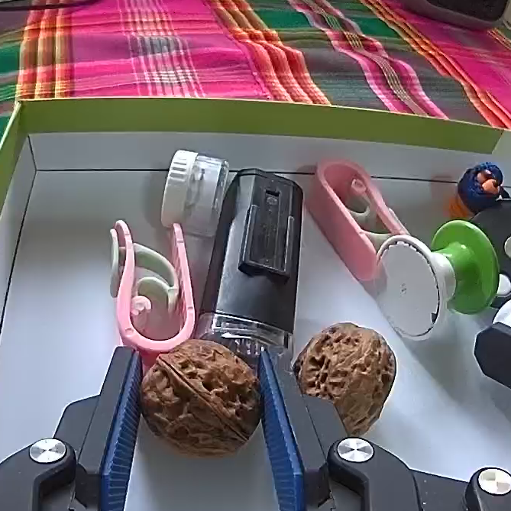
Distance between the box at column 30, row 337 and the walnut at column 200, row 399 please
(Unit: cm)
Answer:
approximately 6.2 centimeters
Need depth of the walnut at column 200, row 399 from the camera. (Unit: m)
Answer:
approximately 0.104 meters
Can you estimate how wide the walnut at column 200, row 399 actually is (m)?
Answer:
approximately 0.029 meters
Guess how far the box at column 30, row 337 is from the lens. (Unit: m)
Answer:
approximately 0.137 meters
